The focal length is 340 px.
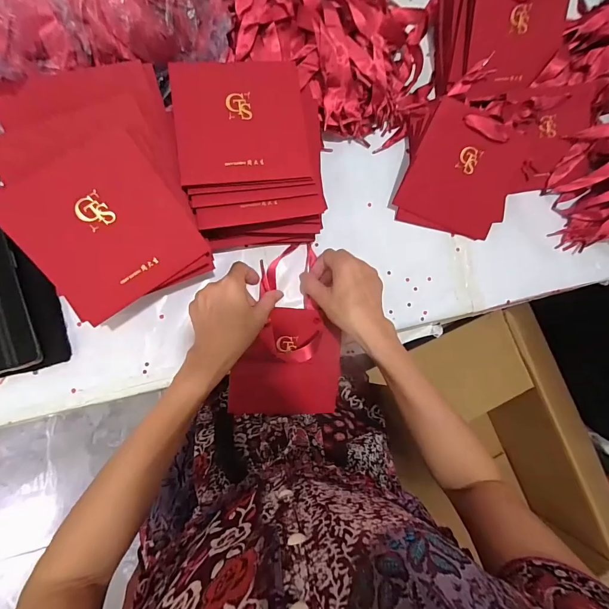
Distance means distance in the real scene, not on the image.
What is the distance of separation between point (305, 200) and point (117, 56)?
235 mm

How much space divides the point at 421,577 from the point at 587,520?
79.5 centimetres

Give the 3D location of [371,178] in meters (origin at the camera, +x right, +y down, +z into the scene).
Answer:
(0.095, -0.181, 0.492)

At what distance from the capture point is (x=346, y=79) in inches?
17.25

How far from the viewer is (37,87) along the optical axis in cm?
32.2

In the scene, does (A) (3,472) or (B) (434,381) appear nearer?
(B) (434,381)

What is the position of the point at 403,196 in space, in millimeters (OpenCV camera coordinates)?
(138, -150, 479)

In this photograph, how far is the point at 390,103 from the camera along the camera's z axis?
48.5 centimetres

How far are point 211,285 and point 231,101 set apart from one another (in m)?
0.204

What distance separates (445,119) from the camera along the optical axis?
1.435 feet

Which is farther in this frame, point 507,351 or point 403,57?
point 507,351

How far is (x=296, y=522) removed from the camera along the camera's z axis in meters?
0.260

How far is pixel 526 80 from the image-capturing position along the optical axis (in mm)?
491

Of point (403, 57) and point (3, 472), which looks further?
point (3, 472)

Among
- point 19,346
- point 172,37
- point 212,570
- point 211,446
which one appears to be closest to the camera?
point 212,570

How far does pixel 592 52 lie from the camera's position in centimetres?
50.4

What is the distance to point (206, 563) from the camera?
0.793 ft

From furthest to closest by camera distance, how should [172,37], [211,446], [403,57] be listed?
[403,57] → [211,446] → [172,37]

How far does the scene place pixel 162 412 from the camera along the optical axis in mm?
327

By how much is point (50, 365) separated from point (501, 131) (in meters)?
0.625

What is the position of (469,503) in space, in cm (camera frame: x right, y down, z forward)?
(17.2, 20.8, 35.9)

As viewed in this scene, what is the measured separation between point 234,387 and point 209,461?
0.336ft

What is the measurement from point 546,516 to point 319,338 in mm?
840
